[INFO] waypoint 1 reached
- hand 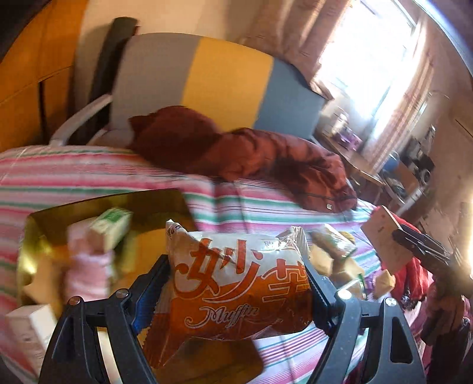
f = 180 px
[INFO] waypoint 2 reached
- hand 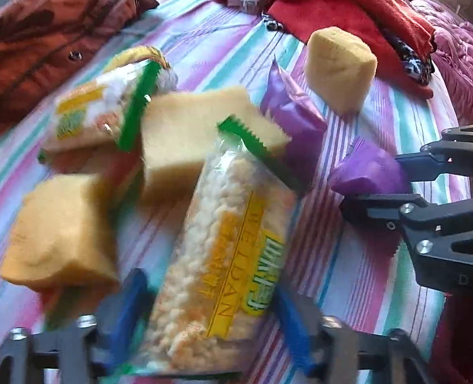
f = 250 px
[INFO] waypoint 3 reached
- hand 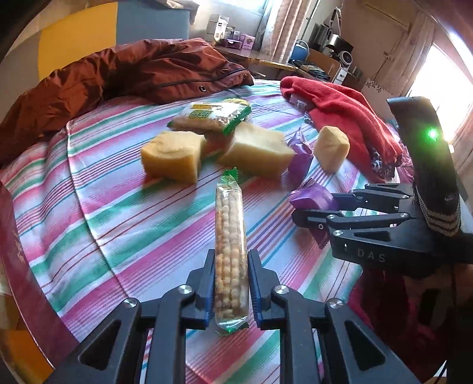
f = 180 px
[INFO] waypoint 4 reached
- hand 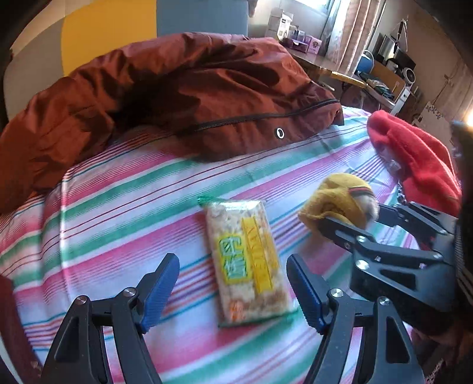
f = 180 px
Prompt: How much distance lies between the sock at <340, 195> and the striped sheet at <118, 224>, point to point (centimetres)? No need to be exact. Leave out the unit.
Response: 19

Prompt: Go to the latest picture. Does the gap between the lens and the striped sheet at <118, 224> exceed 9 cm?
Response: Yes

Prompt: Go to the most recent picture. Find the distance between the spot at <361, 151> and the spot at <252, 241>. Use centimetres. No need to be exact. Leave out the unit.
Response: 28

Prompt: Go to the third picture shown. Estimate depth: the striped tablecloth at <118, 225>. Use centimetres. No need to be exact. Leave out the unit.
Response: 14

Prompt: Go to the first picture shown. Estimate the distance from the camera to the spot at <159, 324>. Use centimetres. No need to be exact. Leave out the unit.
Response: 7

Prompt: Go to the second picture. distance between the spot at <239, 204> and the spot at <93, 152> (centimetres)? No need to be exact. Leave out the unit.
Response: 13

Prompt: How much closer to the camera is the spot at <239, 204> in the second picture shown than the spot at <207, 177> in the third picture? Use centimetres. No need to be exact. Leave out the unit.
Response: 11

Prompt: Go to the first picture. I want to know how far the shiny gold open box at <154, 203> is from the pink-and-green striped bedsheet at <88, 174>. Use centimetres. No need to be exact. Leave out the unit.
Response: 19

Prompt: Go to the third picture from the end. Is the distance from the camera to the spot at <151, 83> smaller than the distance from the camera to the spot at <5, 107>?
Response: Yes

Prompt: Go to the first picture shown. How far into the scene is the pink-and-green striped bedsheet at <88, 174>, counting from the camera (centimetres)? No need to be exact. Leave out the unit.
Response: 28

